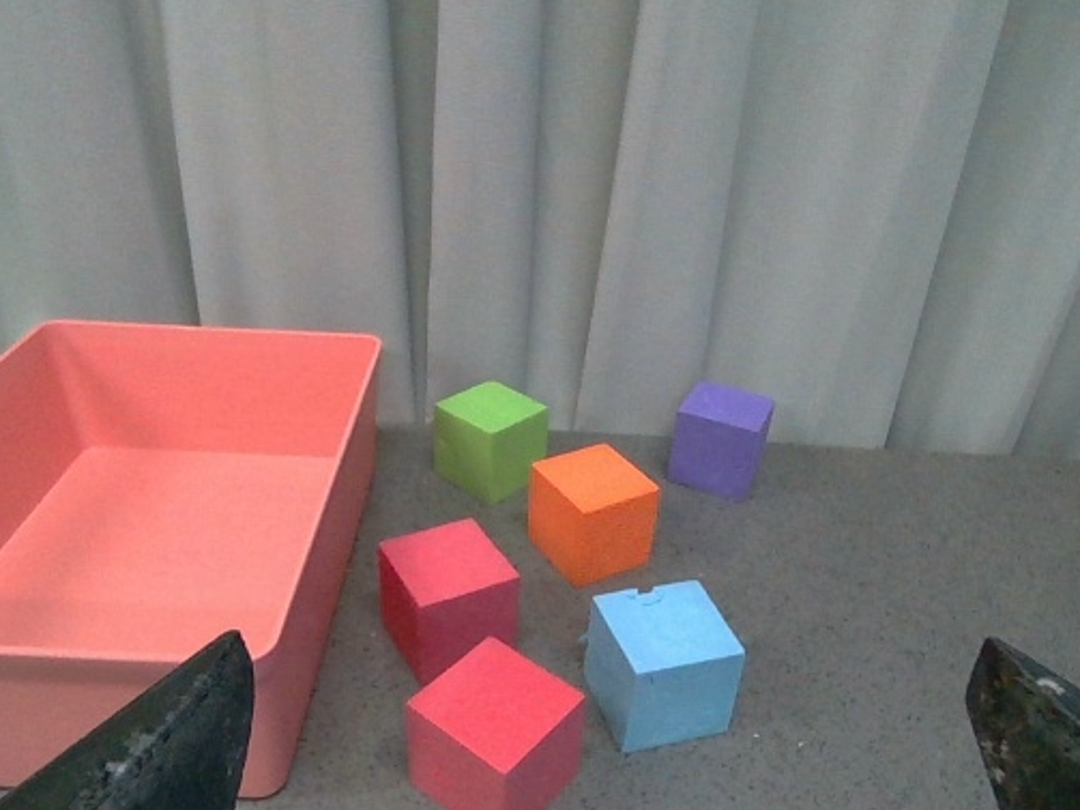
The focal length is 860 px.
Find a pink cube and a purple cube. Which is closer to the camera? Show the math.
Pink cube: pixel (494, 731), depth ~ 37.7 cm
Purple cube: pixel (724, 422), depth ~ 62.4 cm
Depths: 37.7 < 62.4
Closer: pink cube
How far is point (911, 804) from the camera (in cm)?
42.6
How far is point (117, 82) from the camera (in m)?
0.59
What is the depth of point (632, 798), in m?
0.42
